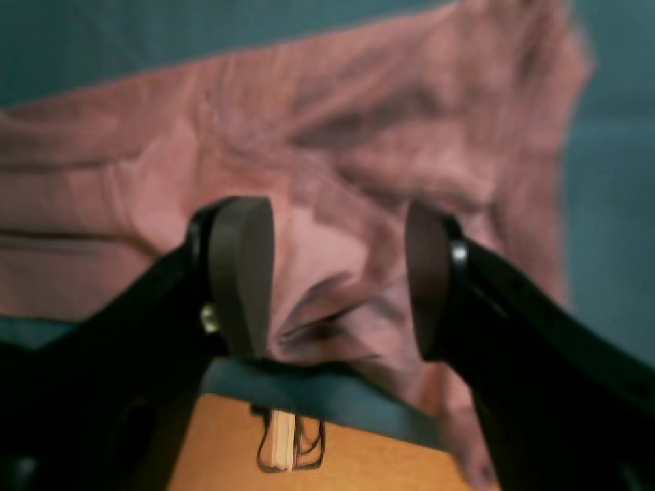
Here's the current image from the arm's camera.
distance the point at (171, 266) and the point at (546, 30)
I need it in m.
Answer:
0.184m.
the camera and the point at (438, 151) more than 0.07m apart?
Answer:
Yes.
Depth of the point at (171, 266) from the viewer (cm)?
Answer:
8.1cm.
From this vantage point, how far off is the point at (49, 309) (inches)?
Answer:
10.4in.
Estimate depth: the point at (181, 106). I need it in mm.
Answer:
216mm.
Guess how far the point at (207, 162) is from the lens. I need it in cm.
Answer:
20.2cm.
